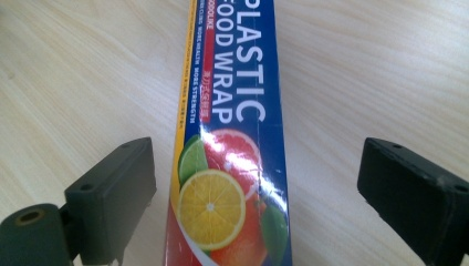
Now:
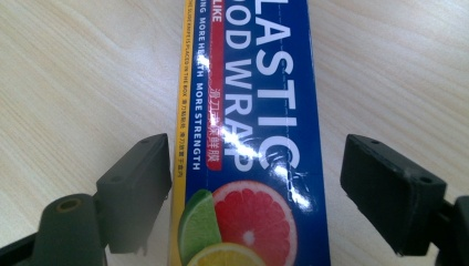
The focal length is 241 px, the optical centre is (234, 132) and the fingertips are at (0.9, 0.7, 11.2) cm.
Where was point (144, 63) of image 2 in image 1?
[158, 70]
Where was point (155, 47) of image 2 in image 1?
[167, 58]
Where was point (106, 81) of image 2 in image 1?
[129, 84]
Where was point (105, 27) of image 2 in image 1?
[130, 45]
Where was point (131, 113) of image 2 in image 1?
[147, 107]
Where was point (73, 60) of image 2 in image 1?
[105, 69]
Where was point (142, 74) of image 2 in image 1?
[157, 78]
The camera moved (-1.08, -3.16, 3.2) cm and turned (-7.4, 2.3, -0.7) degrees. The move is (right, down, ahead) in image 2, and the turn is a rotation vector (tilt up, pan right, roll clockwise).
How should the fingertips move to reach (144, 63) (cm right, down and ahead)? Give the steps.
In image 1: (158, 70)
Lens distortion: small
Corrected for the turn = (158, 70) rotated by (7.4, -2.3, 0.7) degrees = (145, 33)
Shift in y = 33 - 63 = -30 px
Pixels from centre = 33 - 132 = -99 px
Depth = (focal length · move down - pixels from centre · move ahead) / shift = (241 · (-3.16) - (-99) · 3.2) / (-30) = (-761.56 - (-316.8)) / (-30) = -444.76 / (-30) = 14.8 cm
Right of the camera = (x - centre x) · depth / focal length = (144 - 234) · 14.8 / 241 = -5.5 cm
Down from the camera = (y - centre y) · depth / focal length = (63 - 132) · 14.8 / 241 = -4.2 cm
From the fingertips = (right, down, depth) - fingertips = (-5.5, -4.2, 14.8) - (0.9, 0.7, 11.2) = (-6.4, -4.9, 3.6) cm
If I closed now, would that point be between the fingertips? no
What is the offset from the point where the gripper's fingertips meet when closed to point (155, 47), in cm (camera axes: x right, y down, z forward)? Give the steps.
In image 1: (167, 58)
Lens distortion: small
Corrected for the turn = (167, 58) rotated by (7.4, -2.3, 0.7) degrees = (154, 20)
Shift in y = 20 - 47 = -27 px
Pixels from centre = 20 - 132 = -112 px
Depth = (focal length · move down - pixels from centre · move ahead) / shift = (241 · (-3.16) - (-112) · 3.2) / (-27) = (-761.56 - (-358.4)) / (-27) = -403.16 / (-27) = 14.9 cm
Right of the camera = (x - centre x) · depth / focal length = (155 - 234) · 14.9 / 241 = -4.9 cm
Down from the camera = (y - centre y) · depth / focal length = (47 - 132) · 14.9 / 241 = -5.3 cm
From the fingertips = (right, down, depth) - fingertips = (-4.9, -5.3, 14.9) - (0.9, 0.7, 11.2) = (-5.8, -6.0, 3.7) cm
If I closed now, would that point be between the fingertips? no
